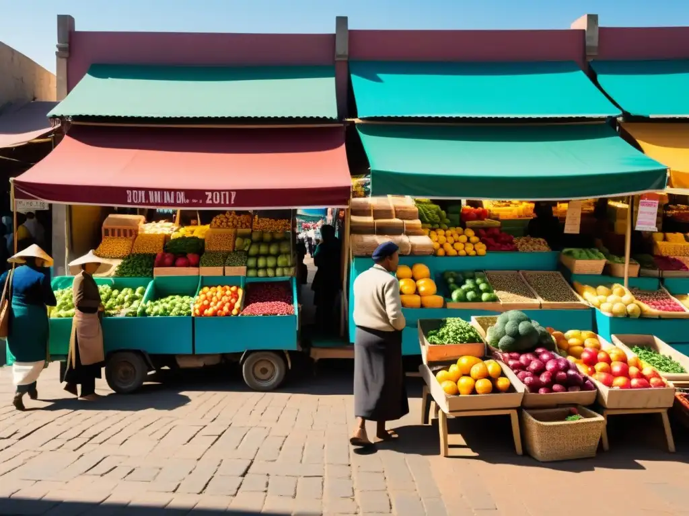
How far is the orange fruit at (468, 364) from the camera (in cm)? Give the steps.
Edge pixels: (478, 358), (462, 374)
Actual size ≈ 22.7 cm
Size in the image = √((478 - 462)² + (374 - 358)²) = 23 px
Focal length ≈ 530 px
Distance from the camera = focal length × actual size / size in the image = 530 × 22.7 / 23 = 523.1 cm
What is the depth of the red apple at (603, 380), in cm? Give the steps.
Edge pixels: (593, 375), (612, 386)
Actual size ≈ 21.8 cm
Size in the image = √((612 - 593)² + (386 - 375)²) = 22 px
Distance from the camera = focal length × actual size / size in the image = 530 × 21.8 / 22 = 525.2 cm
